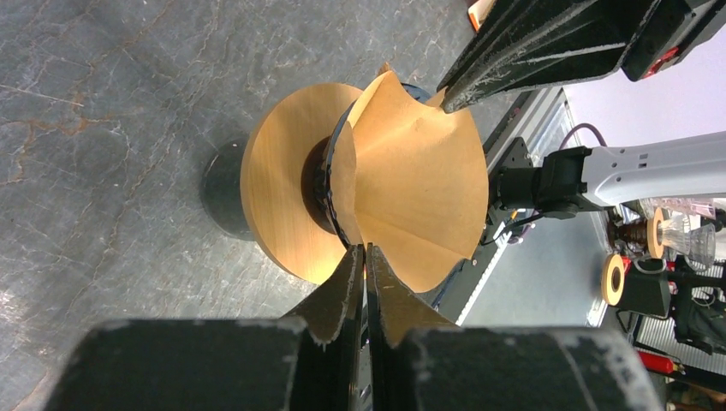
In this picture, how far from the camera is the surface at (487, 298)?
The depth is 57.0 centimetres.
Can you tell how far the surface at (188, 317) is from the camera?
30.5 centimetres.
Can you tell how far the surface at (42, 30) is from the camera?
Its depth is about 23.8 centimetres.
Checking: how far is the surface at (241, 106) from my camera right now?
32.3 centimetres, roughly.
